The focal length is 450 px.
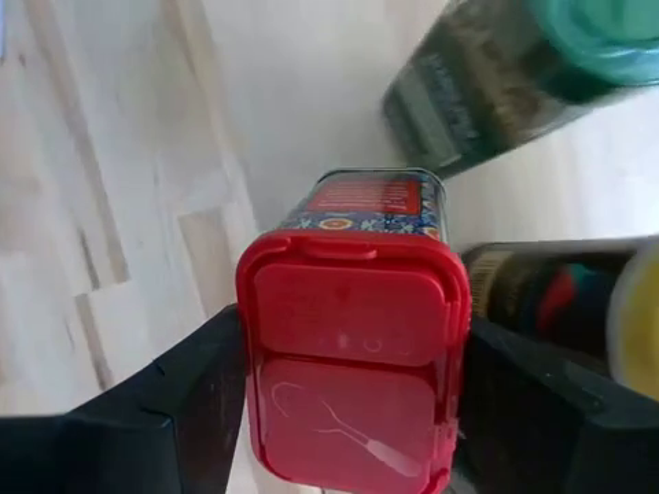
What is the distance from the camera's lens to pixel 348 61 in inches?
7.53

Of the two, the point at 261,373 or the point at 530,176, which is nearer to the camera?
the point at 261,373

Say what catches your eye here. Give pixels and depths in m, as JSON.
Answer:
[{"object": "yellow-lidded jar", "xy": [626, 330], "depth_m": 0.094}, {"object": "red-topped tin", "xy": [354, 349], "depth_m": 0.087}, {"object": "green-lidded jar", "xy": [530, 69], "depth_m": 0.097}]

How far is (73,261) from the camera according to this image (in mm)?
309

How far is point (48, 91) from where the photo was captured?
1.016 feet

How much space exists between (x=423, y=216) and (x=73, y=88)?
0.318 m

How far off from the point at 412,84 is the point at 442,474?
0.119 m

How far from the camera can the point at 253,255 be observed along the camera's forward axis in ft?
0.284

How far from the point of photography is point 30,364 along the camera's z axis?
302 mm

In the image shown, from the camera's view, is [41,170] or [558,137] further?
[41,170]

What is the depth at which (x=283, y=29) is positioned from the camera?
0.188 m

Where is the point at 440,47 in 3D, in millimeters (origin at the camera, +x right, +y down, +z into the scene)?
(31, -56, 127)

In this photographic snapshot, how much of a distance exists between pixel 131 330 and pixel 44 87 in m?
0.187

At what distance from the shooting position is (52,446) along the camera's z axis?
3.3cm

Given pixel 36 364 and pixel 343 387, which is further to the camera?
pixel 36 364

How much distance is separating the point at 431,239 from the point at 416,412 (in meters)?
0.034

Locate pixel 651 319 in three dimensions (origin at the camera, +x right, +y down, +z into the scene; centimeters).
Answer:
(6.4, 1.4, 9.1)

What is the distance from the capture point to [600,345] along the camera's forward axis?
0.333 feet
